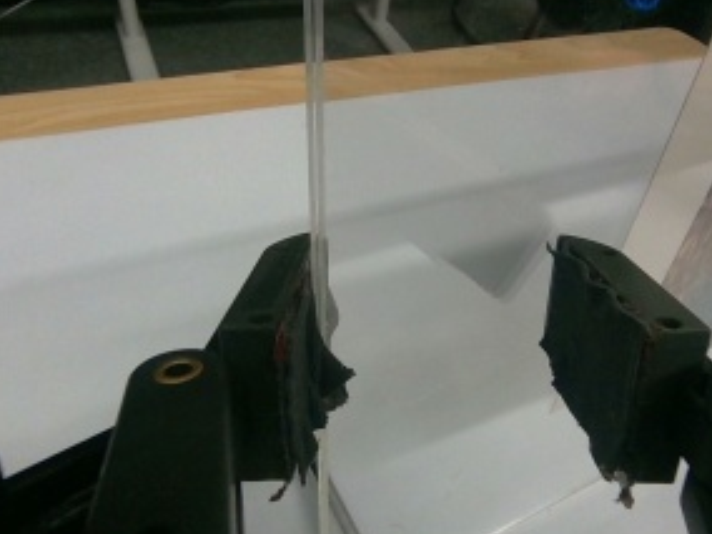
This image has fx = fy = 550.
Let me know the depth of the spot at pixel column 23, row 224.
A: 171 millimeters B: 567 millimeters C: 255 millimeters D: 381 millimeters
C

How far from the spot at pixel column 219, row 21 is the spot at pixel column 86, row 53?
A: 286 millimeters B: 439 millimeters
B

The spot at pixel column 219, row 21: less than 4000 millimeters from camera?
A: Yes B: No
A

Estimate depth: the spot at pixel column 86, row 53.
A: 6783 millimeters B: 2506 millimeters C: 4123 millimeters D: 1523 millimeters
D

From the camera, how far is the spot at pixel column 369, row 507?
A: 186 millimeters B: 351 millimeters
A

